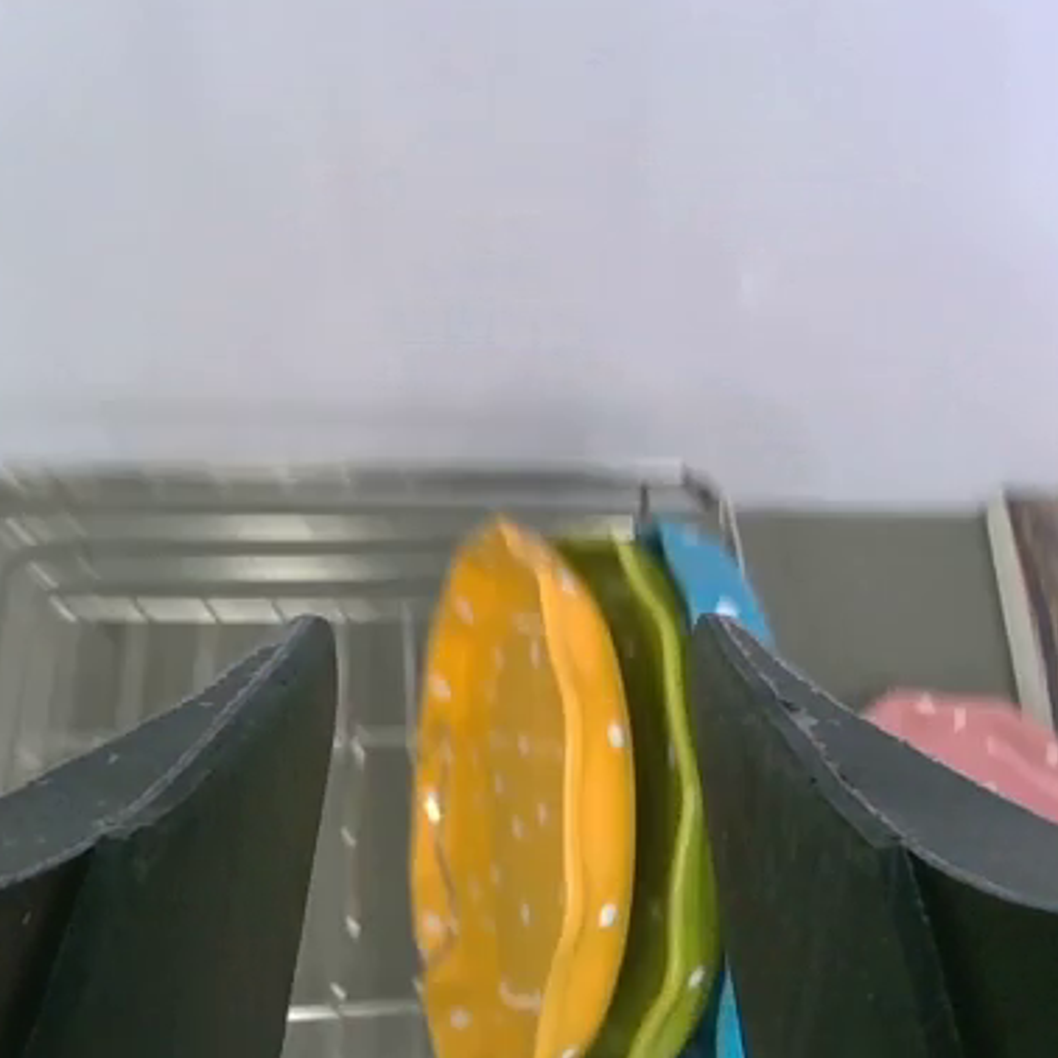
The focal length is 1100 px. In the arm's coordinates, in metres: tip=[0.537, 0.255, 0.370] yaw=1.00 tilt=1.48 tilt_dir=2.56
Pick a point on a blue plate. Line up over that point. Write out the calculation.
Blue plate: at (712, 583)
Where the gripper would land: (423, 1023)
Gap right in the image ≈ 0.077 m
Gap up in the image ≈ 0.100 m
Image right, in the arm's axes = (cos(yaw), sin(yaw)) = (cos(1.00), sin(1.00)) = (0.540, 0.841)
Image up, in the arm's axes = (-sin(yaw), cos(yaw)) = (-0.841, 0.540)
Move = gap right × image right + gap up × image up = 0.077 × (0.540, 0.841) + 0.100 × (-0.841, 0.540) = (-0.043, 0.119) m
Target = tip + move = (0.537, 0.255) + (-0.043, 0.119) = (0.494, 0.374) m
Length of the move = √((-0.043)² + 0.119²) = 0.127 m
Lined up before the move (within 0.02 m)? 0.127 ≥ 0.02, so no
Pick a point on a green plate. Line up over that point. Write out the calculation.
Green plate: at (673, 927)
Where the gripper would land: (423, 1023)
Gap right in the image ≈ 0.062 m
Gap up in the image ≈ 0.004 m
Image right, in the arm's axes = (cos(yaw), sin(yaw)) = (cos(1.00), sin(1.00)) = (0.540, 0.841)
Image up, in the arm's axes = (-sin(yaw), cos(yaw)) = (-0.841, 0.540)
Move = gap right × image right + gap up × image up = 0.062 × (0.540, 0.841) + 0.004 × (-0.841, 0.540) = (0.030, 0.054) m
Target = tip + move = (0.537, 0.255) + (0.030, 0.054) = (0.567, 0.309) m
Length of the move = √(0.030² + 0.054²) = 0.062 m
Lined up before the move (within 0.02 m)? 0.062 ≥ 0.02, so no
